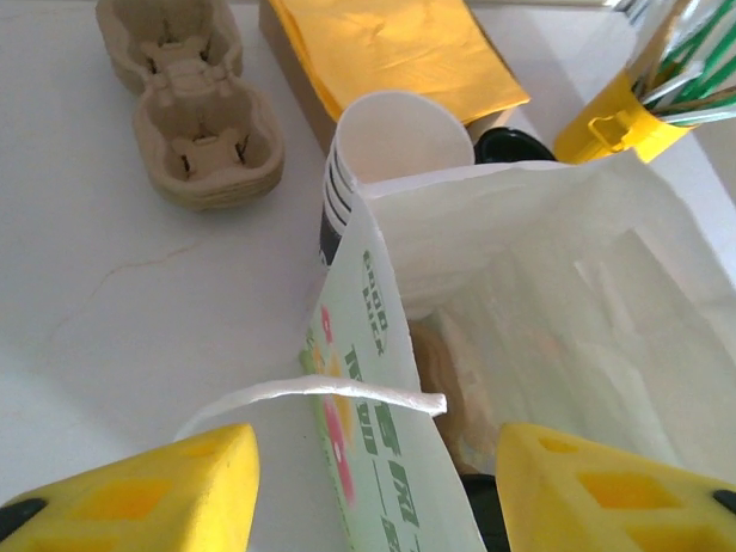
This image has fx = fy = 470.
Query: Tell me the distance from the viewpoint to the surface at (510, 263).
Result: Somewhere near 10.3 in.
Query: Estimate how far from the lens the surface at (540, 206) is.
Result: Somewhere near 8.3 in.
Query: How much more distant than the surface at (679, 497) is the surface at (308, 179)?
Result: 15.1 in behind.
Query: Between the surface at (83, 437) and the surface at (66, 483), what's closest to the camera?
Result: Pretty sure it's the surface at (66, 483).
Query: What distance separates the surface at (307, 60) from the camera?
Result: About 16.7 in.
